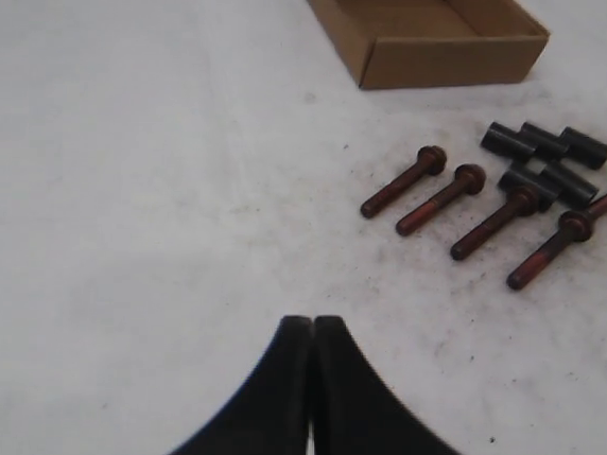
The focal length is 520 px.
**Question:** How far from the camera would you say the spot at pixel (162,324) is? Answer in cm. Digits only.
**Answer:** 23.2

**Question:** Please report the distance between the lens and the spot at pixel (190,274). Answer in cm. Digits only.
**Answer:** 25.2

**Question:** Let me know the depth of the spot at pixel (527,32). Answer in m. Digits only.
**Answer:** 0.428

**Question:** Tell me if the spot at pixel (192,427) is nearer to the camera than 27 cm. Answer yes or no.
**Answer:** yes

